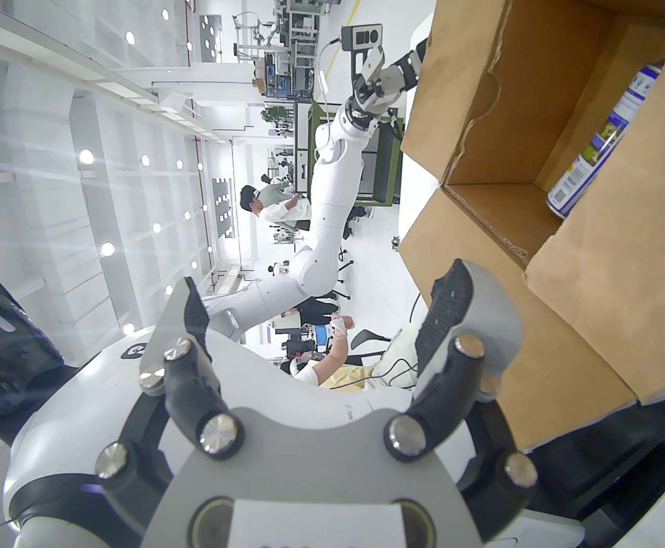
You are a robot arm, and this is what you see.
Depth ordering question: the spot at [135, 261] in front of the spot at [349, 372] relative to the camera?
No.
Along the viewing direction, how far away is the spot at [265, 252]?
6.39 metres.
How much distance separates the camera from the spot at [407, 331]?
0.98 metres.
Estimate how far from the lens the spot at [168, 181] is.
5.59 metres.
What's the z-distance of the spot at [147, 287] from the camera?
5.11 metres.
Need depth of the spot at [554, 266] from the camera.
0.19 metres.
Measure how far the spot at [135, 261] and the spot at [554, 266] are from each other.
6.05 metres.
